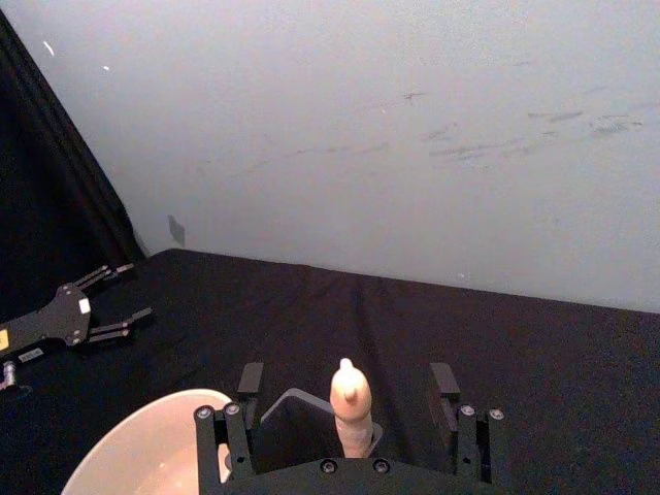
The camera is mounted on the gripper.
Query: In this photo, does the spot at pixel column 94, row 381 lie less than 0.2 meters from the point the shot was taken from? (yes/no)
Result: No
Query: The spot at pixel column 103, row 196 — depth (metres)? Answer in a sentence.
Result: Relative to the camera, the spot at pixel column 103, row 196 sits at a depth of 0.933 meters.
Query: which one is more distant the spot at pixel column 128, row 295 or the spot at pixel column 312, row 202
Answer in a sentence.
Result: Between the spot at pixel column 128, row 295 and the spot at pixel column 312, row 202, the greater distance from the camera belongs to the spot at pixel column 128, row 295.
